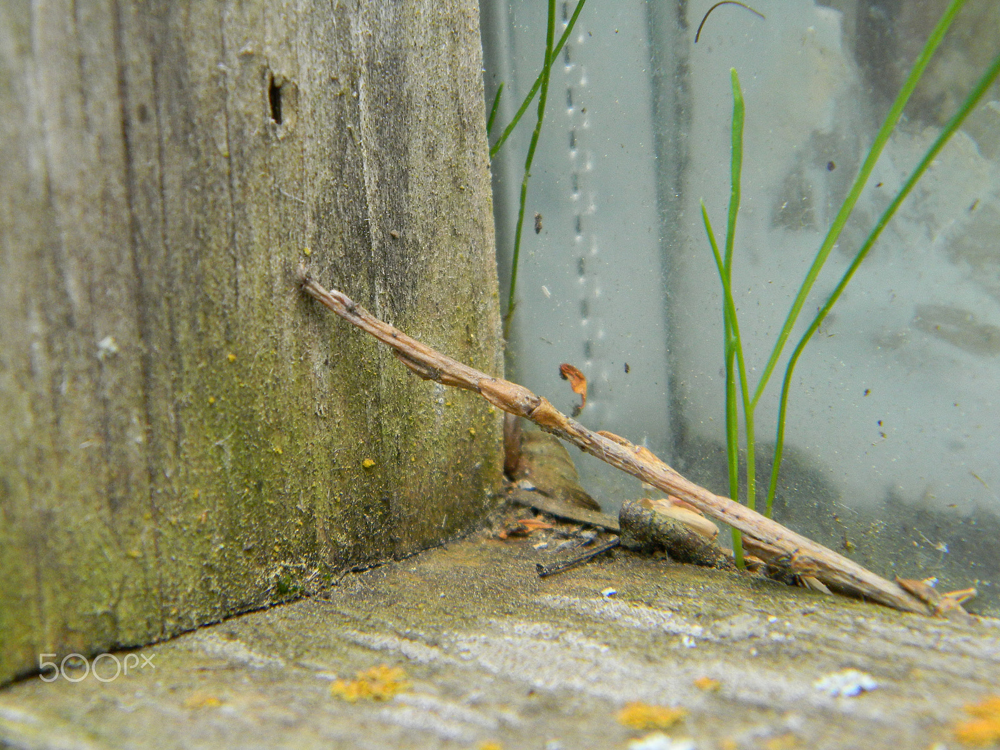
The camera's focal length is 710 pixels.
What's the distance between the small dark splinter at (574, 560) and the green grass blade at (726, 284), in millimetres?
My estimate is 47 mm.
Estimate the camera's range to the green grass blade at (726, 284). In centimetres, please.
Estimated at 10.1 cm.
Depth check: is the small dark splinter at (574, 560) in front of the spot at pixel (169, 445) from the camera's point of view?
Nope
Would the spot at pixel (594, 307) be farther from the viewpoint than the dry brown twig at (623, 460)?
Yep
